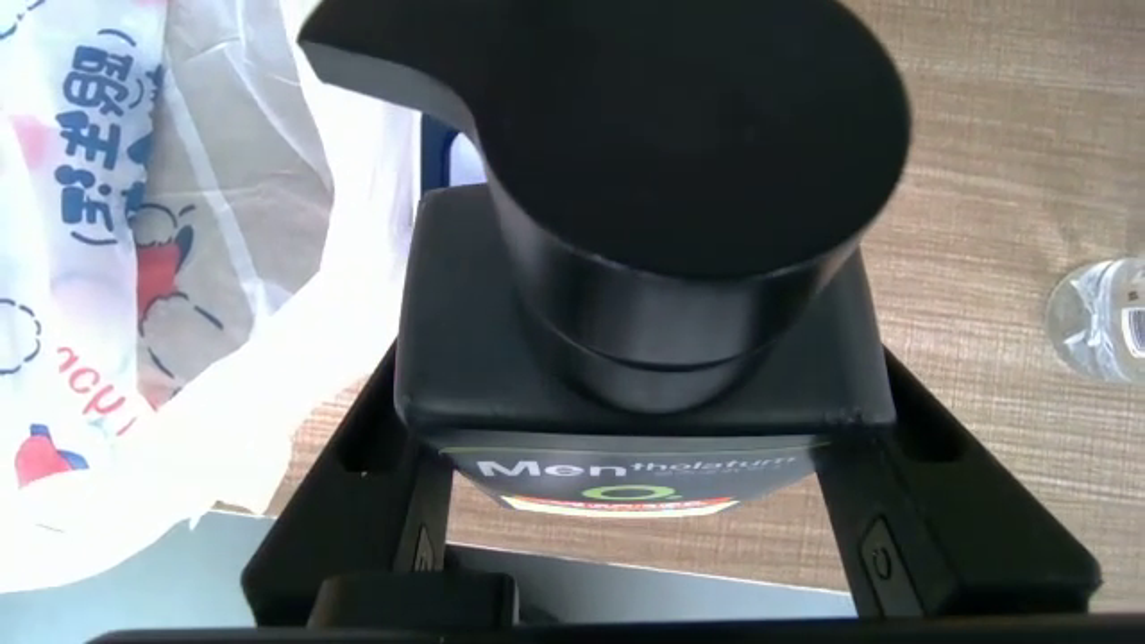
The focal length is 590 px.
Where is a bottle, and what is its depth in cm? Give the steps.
Pixel: (1083, 321)
Edge pixels: (1095, 263), (1095, 378)
Span in the image = 378 - 263 = 115 px
True span ≈ 5.4 cm
Distance from the camera = focal length · true span / span in the image = 590 · 5.4 / 115 = 27.7 cm
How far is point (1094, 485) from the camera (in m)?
0.281
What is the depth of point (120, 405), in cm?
25.9
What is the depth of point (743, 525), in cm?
28.3
